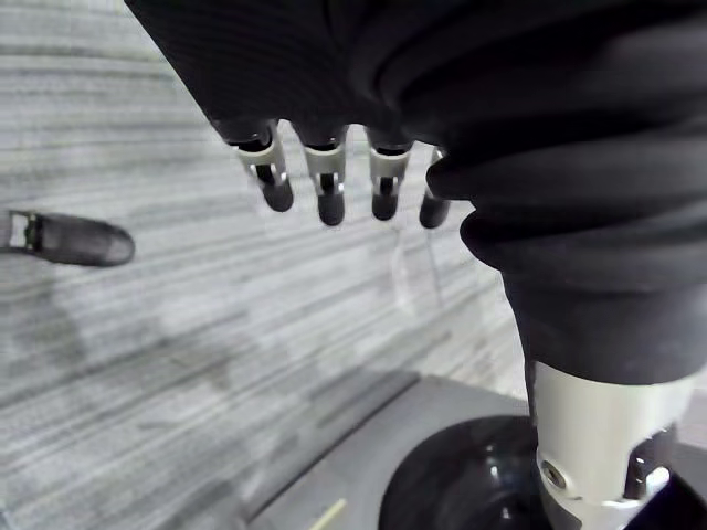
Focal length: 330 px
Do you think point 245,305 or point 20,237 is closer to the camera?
point 20,237
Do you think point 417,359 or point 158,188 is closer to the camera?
point 158,188
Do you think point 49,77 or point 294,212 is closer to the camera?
point 49,77
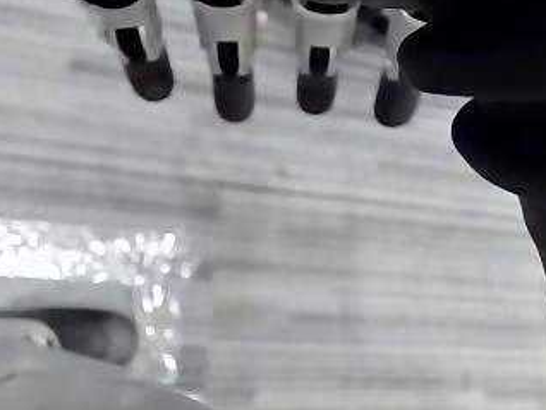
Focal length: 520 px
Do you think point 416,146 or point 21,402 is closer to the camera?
point 21,402
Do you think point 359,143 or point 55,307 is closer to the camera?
point 55,307
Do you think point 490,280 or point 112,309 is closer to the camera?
point 112,309
